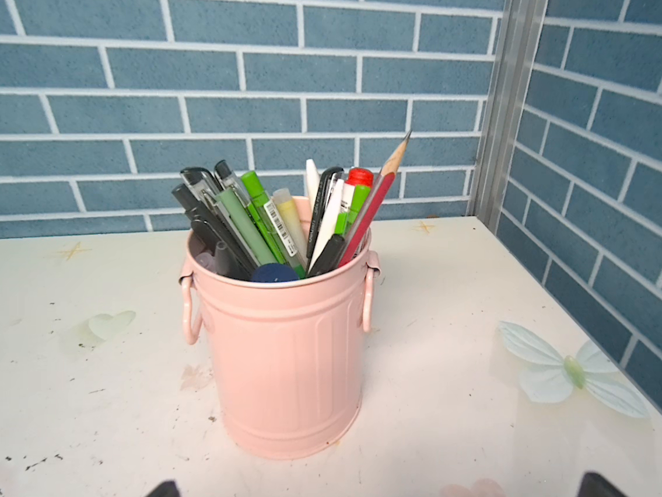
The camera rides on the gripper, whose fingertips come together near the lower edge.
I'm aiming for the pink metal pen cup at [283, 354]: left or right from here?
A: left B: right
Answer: A: left
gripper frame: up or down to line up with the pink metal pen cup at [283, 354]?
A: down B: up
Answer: A: down
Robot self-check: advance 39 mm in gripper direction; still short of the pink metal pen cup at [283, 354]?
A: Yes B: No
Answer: A: Yes
